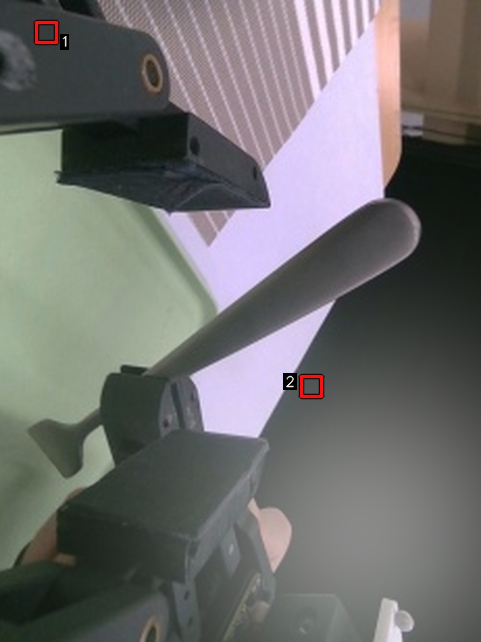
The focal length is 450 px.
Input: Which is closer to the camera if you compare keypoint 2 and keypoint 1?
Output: keypoint 1
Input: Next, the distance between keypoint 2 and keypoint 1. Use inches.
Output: about 44.4 in
